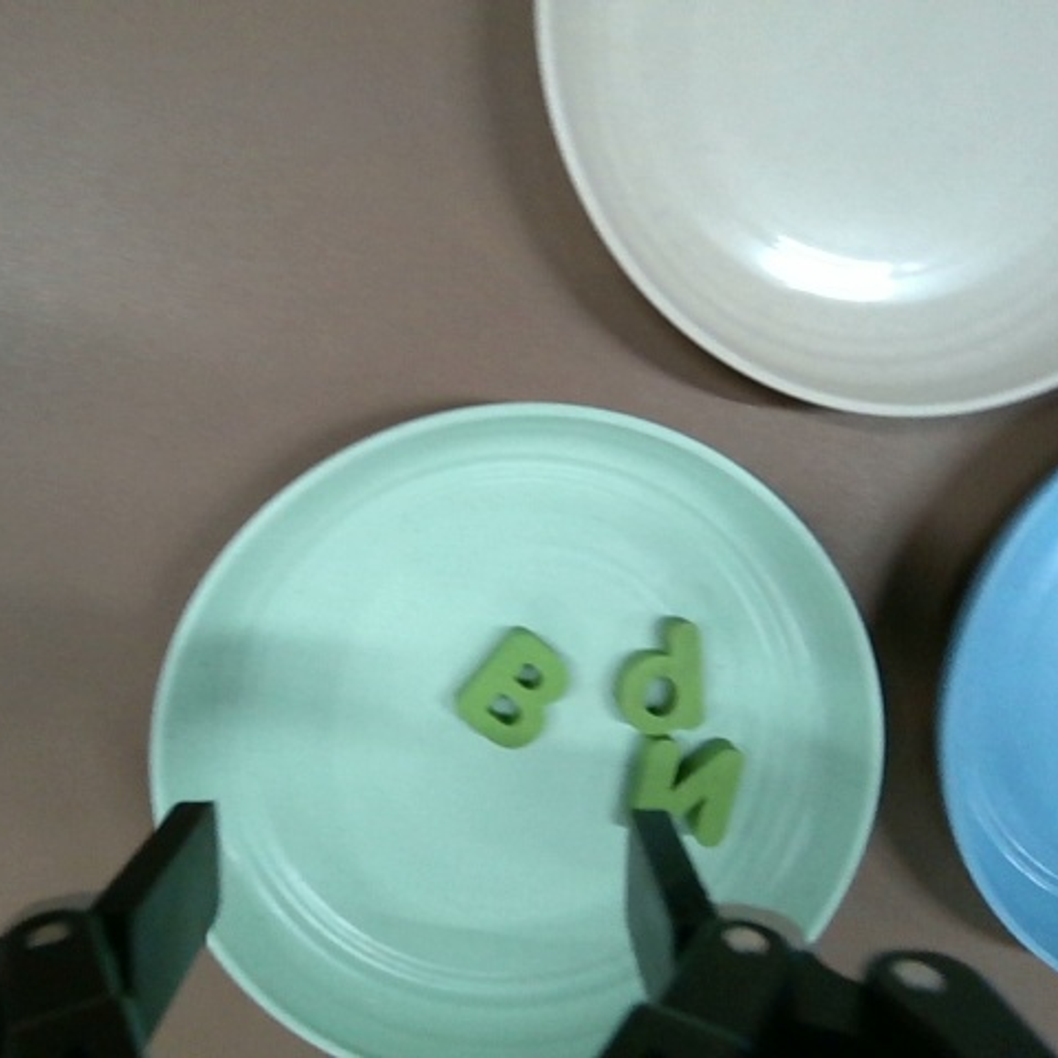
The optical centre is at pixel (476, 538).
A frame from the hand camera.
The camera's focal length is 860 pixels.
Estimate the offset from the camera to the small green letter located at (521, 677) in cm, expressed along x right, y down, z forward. 1.2, 3.9, 23.8
